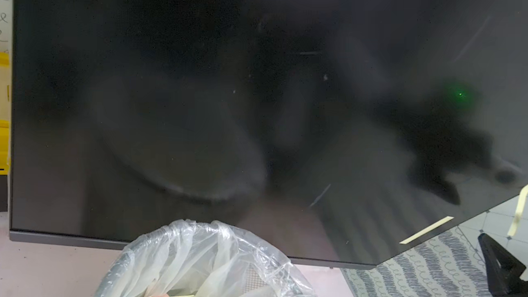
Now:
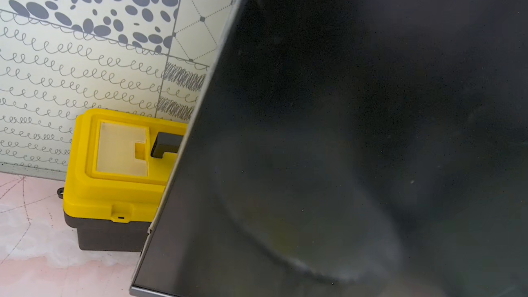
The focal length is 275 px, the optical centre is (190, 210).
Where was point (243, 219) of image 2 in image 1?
[102, 139]
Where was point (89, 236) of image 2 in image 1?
out of view
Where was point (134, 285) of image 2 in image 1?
[12, 230]
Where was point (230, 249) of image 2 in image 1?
[100, 175]
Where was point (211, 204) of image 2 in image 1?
[64, 124]
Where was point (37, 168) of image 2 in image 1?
out of view
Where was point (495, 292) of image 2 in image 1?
[319, 192]
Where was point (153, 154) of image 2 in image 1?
hidden
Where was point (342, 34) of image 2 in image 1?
out of view
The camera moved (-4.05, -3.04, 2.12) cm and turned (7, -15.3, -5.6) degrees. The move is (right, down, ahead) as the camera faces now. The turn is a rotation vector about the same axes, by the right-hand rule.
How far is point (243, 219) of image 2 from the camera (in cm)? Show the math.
In image 1: (102, 139)
Lens distortion: small
With the camera's turn undone = (102, 139) rotated by (-7, 15.3, 5.6) degrees = (185, 172)
Shift in x = 185 - 243 = -58 px
Pixels from centre = 185 - 190 = -5 px
Depth = (focal length * move right - pixels from centre * move ahead) / shift = (275 * (-4.05) - (-5) * 2.12) / (-58) = (-1113.75 - (-10.6)) / (-58) = -1103.15 / (-58) = 19.0 cm
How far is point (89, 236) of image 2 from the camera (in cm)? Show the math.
In image 1: out of view, so can't triangulate
Depth ≈ 44.0 cm
